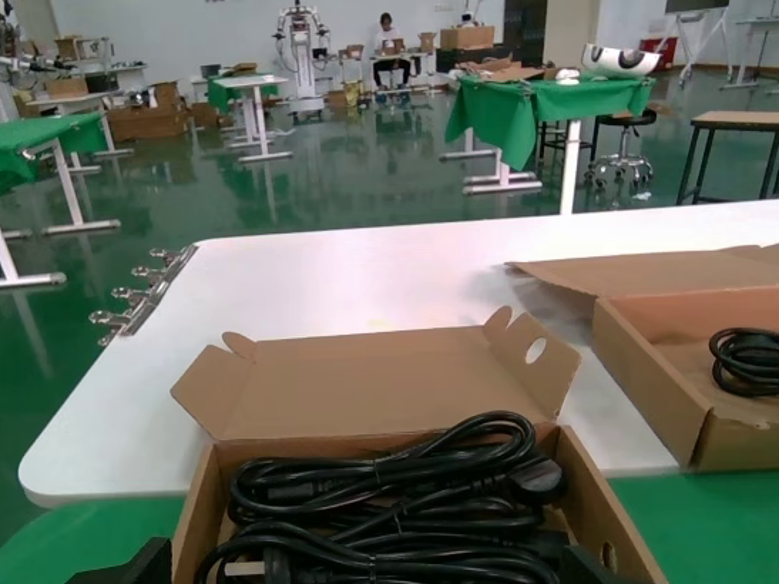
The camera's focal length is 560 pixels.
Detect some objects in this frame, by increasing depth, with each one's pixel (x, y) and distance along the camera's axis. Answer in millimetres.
1. green tablecloth: [507, 117], 2562 mm
2. cardboard box: [479, 36], 4097 mm
3. cardboard box: [74, 86], 5183 mm
4. green tablecloth: [220, 97], 5387 mm
5. cardboard box: [126, 123], 5843 mm
6. cardboard box: [165, 93], 5871 mm
7. cardboard box: [66, 46], 5882 mm
8. cardboard box: [426, 40], 5940 mm
9. cardboard box: [205, 116], 6174 mm
10. cardboard box: [336, 98], 6323 mm

